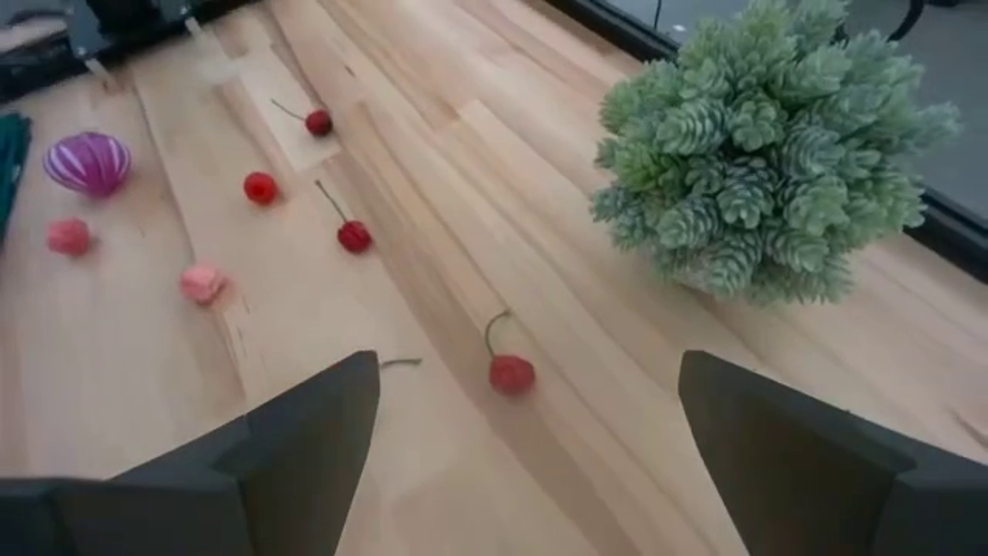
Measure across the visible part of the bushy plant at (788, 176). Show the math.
Physical size ≈ 12.0 cm
Edges: (677, 57), (857, 250)
Apparent size = √((857 − 677)² + (250 − 57)²) = 264 px
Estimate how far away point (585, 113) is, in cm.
39.9
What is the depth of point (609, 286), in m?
0.309
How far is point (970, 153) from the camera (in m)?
1.356
